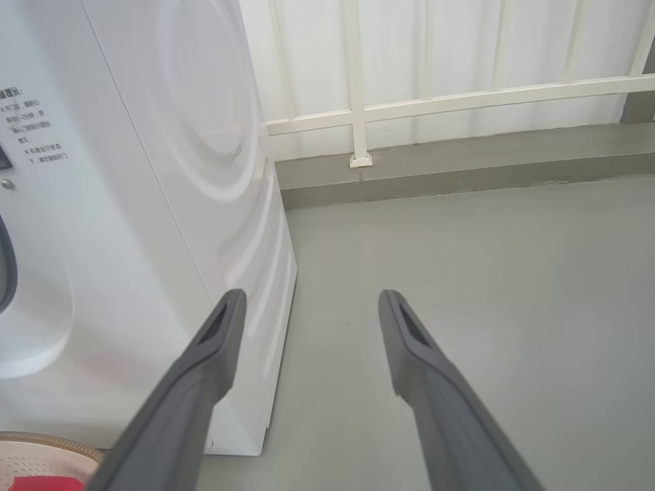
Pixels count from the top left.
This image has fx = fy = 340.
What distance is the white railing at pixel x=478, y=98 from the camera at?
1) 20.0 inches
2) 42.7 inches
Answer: 2
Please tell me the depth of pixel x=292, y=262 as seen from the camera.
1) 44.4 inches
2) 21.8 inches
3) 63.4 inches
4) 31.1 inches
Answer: 4
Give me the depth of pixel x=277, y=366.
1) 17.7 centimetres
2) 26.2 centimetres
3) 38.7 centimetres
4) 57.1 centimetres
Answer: 4
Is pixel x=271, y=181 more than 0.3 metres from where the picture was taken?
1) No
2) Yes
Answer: 2
